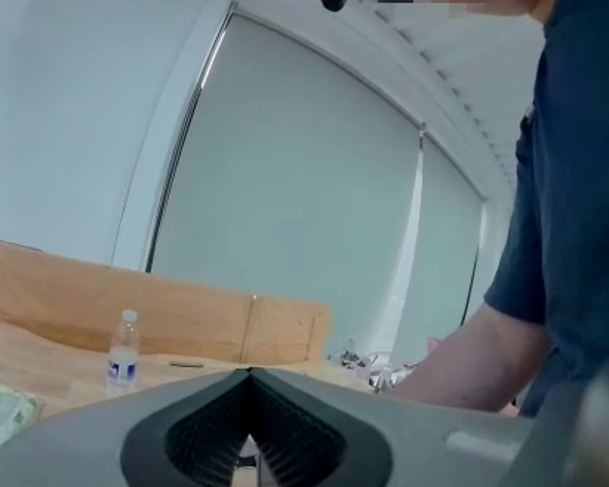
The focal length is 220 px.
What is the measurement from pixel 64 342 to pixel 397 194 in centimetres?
213.0

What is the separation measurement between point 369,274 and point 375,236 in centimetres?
27.7

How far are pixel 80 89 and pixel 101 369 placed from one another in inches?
39.91

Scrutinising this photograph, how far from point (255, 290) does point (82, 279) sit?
0.814 metres

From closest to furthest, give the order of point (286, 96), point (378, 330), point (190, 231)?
1. point (190, 231)
2. point (286, 96)
3. point (378, 330)

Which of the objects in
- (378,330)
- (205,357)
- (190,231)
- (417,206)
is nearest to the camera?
(205,357)

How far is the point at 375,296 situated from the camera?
1.656 metres

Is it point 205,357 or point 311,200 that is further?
point 311,200

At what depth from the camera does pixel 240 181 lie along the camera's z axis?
1105 mm

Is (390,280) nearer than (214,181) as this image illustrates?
No

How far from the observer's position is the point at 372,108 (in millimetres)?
1613

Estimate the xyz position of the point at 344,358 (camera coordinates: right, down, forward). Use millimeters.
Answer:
(291, 766, 1408)

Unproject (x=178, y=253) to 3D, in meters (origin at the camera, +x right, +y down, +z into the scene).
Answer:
(-0.588, 0.043, 0.938)

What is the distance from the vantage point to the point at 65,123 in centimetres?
47.6

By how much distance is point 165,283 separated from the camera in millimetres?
655

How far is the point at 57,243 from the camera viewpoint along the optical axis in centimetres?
47.3

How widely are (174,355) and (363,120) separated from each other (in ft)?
5.982

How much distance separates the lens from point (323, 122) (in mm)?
1373

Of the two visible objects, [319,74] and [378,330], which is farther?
[378,330]

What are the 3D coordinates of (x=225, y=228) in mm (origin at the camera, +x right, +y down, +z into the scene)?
(-389, -78, 1068)

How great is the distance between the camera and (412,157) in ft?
6.151

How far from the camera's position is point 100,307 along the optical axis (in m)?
0.519

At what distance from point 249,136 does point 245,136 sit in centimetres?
2.5
